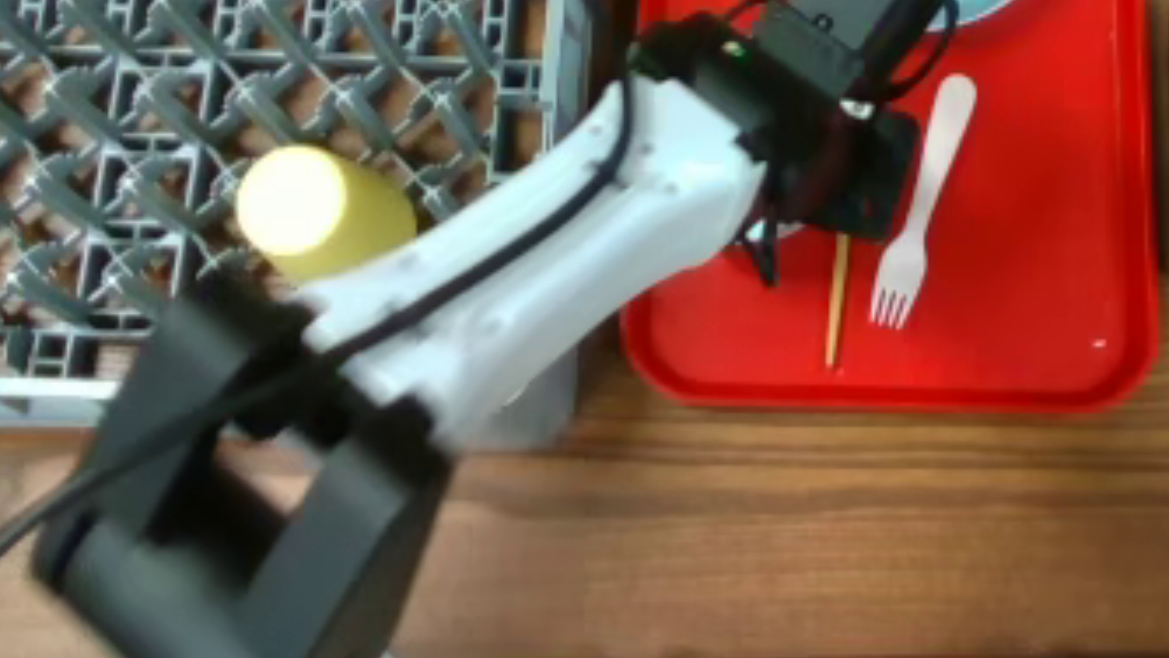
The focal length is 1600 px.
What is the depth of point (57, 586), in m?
0.459
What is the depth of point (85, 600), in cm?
45.5
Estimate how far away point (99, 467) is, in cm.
44.8
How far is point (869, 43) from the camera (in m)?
0.662
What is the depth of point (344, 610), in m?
0.427
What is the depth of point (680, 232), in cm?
55.0
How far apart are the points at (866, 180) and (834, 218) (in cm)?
2.4
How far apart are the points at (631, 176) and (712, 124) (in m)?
0.045
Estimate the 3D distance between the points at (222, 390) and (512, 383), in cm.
8.9
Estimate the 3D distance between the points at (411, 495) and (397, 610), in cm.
6.2
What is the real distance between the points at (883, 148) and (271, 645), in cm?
40.1
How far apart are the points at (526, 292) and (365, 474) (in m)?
0.083
